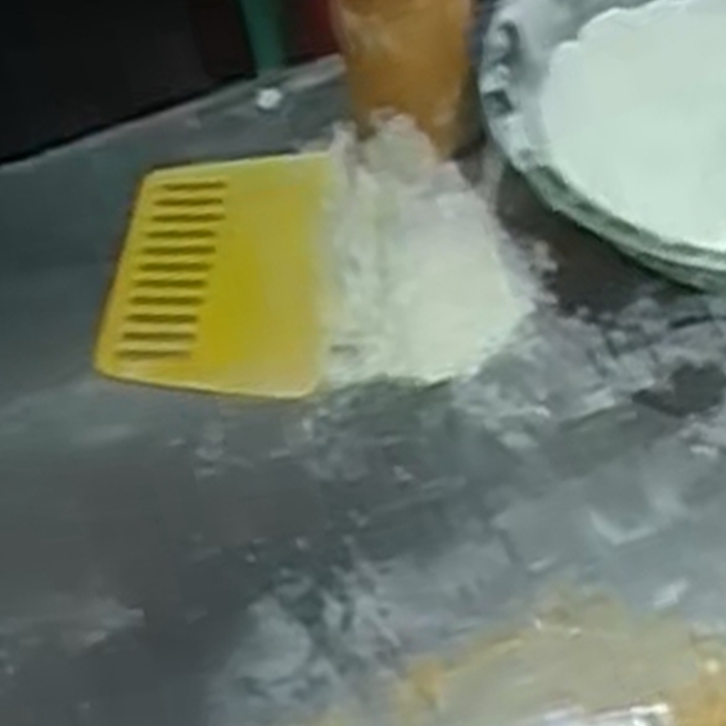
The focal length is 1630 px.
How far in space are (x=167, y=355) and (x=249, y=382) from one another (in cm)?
4.7

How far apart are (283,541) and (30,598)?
11.7 centimetres

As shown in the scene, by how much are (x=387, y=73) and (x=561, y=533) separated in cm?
29.1

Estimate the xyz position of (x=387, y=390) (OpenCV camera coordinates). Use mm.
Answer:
(12, 13, 799)

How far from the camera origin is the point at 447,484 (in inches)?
29.73

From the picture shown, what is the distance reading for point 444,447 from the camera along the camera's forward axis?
777 millimetres

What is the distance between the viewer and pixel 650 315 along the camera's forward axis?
0.81 m

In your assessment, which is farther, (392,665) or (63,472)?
(63,472)

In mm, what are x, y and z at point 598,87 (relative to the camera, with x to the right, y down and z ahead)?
(132, -154, 909)

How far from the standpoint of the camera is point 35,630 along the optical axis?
0.74 metres

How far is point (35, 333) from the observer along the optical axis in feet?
2.83

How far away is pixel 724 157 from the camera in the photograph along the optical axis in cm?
89.4

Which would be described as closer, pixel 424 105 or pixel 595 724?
pixel 595 724

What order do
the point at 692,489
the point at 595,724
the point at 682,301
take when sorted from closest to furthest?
1. the point at 595,724
2. the point at 692,489
3. the point at 682,301

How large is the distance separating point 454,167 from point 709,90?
153 millimetres

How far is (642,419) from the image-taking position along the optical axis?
0.77 m

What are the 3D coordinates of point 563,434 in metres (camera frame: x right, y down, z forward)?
(0.096, 0.034, 0.772)

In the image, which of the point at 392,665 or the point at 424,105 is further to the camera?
the point at 424,105

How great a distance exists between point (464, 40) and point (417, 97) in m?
0.06

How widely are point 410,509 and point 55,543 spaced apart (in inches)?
6.84

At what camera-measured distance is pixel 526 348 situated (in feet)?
2.65

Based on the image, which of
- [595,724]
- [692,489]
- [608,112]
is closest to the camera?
[595,724]

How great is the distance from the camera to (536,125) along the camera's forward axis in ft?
2.61
